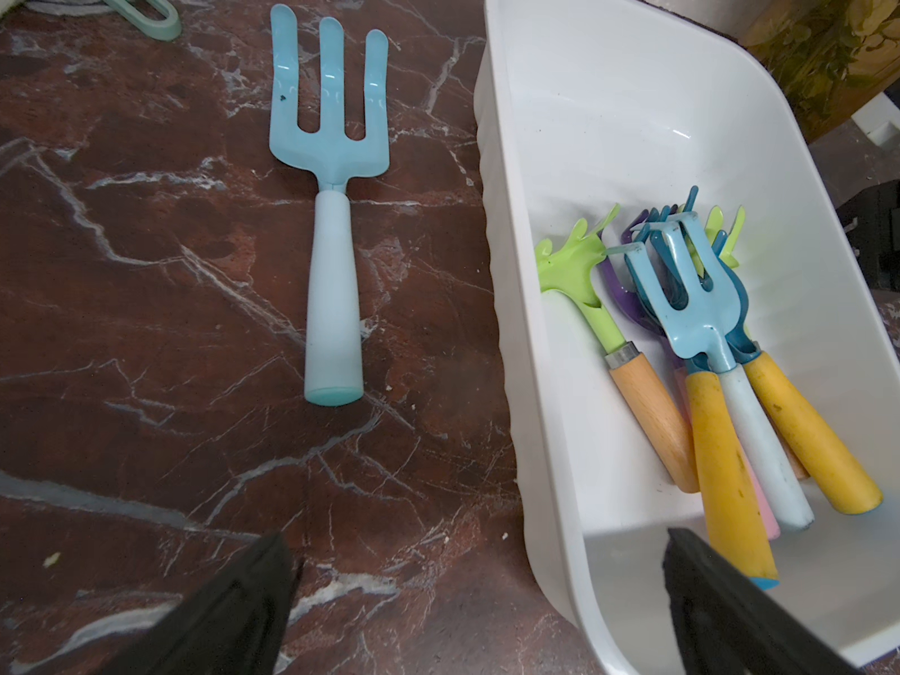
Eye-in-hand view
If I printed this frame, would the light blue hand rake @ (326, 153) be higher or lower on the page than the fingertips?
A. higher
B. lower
A
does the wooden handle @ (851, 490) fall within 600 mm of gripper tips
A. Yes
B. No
A
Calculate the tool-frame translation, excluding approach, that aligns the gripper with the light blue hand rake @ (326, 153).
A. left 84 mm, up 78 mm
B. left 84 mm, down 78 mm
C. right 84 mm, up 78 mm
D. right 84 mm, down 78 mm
A
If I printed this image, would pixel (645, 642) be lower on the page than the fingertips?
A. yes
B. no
A
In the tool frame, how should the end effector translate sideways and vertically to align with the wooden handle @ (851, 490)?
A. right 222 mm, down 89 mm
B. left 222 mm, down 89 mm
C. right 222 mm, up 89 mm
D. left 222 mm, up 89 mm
A
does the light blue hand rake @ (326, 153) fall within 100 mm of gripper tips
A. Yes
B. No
B
